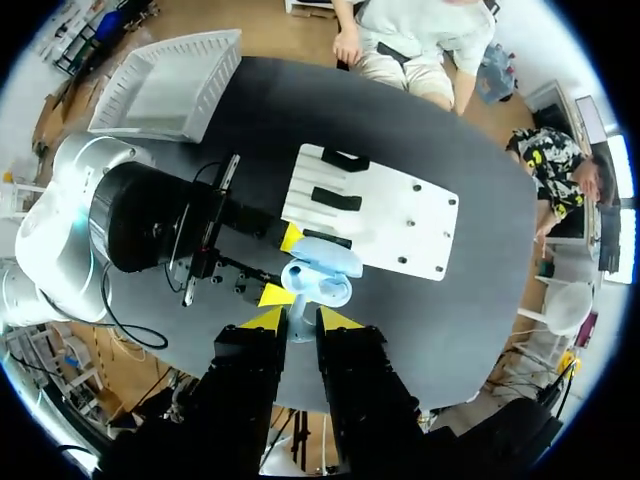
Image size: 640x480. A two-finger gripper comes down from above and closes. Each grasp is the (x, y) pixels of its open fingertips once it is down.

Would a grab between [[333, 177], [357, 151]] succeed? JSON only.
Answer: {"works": true}

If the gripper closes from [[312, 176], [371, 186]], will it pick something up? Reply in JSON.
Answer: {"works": false, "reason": "misses"}

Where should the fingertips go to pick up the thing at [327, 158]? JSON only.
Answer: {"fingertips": [[340, 176], [346, 151]]}

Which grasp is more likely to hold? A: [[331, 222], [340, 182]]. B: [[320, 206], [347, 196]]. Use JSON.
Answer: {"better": "A", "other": "too_narrow"}

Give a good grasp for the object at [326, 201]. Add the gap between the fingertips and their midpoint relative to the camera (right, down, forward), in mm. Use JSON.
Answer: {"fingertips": [[330, 215], [337, 187]], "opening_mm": 42, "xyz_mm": [37, -46, 304]}

